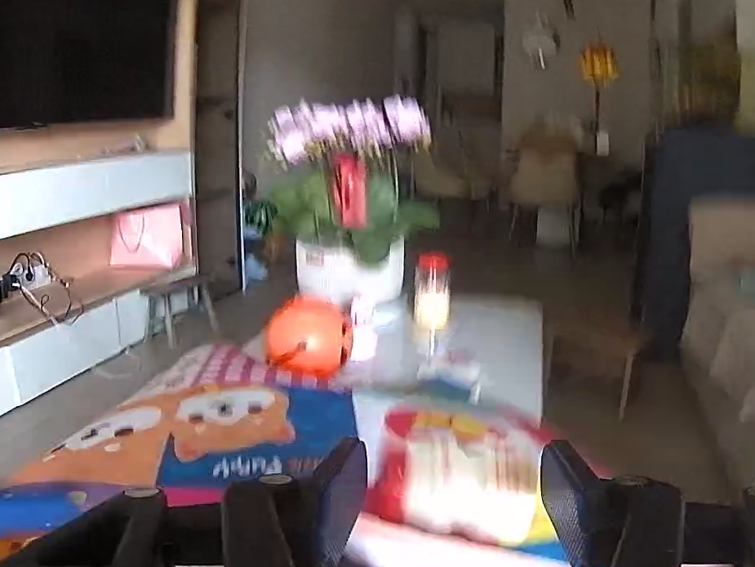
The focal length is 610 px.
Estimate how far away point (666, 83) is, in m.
2.333
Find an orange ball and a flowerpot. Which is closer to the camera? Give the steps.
Orange ball: pixel (313, 337), depth ≈ 98.5 cm
Flowerpot: pixel (350, 267), depth ≈ 129.2 cm
Compare the depths: 98.5 < 129.2
Answer: orange ball
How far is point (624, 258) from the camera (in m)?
3.704
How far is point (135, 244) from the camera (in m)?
2.332
